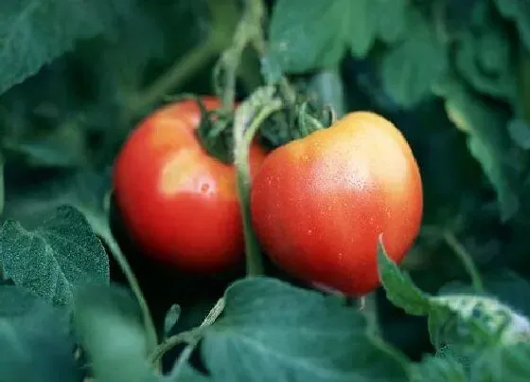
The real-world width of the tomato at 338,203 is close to 65 millimeters.
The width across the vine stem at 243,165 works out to 5 millimeters.
